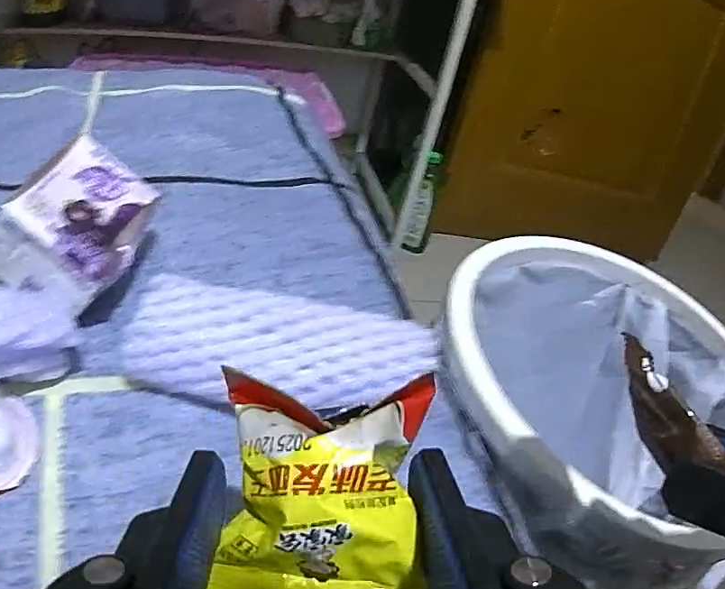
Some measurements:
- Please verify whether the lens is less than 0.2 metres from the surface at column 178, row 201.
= Nope
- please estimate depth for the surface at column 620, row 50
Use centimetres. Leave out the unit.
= 113.0
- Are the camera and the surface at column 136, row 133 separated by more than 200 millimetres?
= Yep
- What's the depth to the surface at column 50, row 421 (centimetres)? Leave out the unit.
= 17.3
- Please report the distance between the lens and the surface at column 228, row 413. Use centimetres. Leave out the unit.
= 19.8
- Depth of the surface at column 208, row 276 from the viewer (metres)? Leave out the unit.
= 0.252
